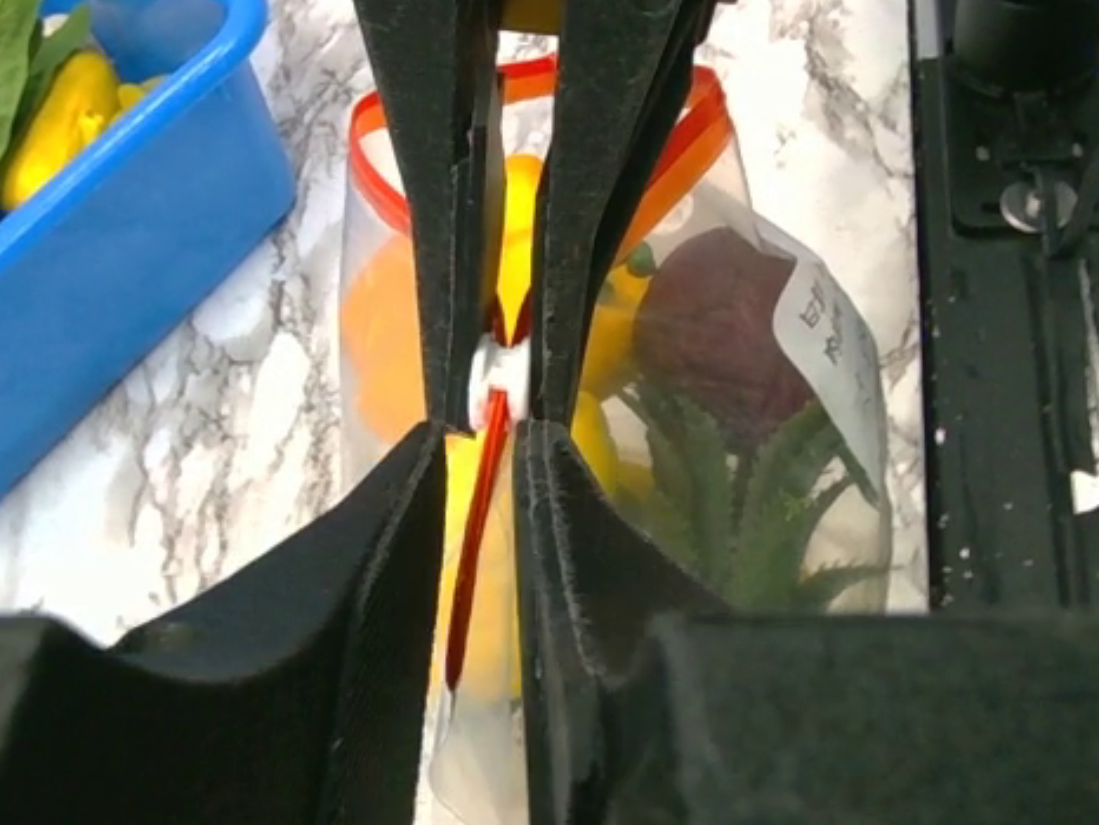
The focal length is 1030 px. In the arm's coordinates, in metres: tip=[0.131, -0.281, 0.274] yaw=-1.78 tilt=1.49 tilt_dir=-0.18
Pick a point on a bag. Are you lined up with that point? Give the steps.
Bag: at (760, 314)
Going straight down, the gripper lands at: (684, 782)
Error right in the picture ≈ 0.044 m
Error up in the picture ≈ 0.053 m
Picture right, in the arm's axes = (cos(yaw), sin(yaw)) = (cos(-1.78), sin(-1.78)) = (-0.208, -0.978)
Picture up, in the arm's axes = (-sin(yaw), cos(yaw)) = (0.978, -0.208)
Move = error right × picture right + error up × picture up = 0.044 × (-0.208, -0.978) + 0.053 × (0.978, -0.208) = (0.043, -0.054) m
New position = tip + move = (0.131, -0.281) + (0.043, -0.054) = (0.174, -0.335) m
Length of the move = √(0.043² + (-0.054)²) = 0.069 m
Lined up (within 0.02 m)? 0.069 ≥ 0.02, so no
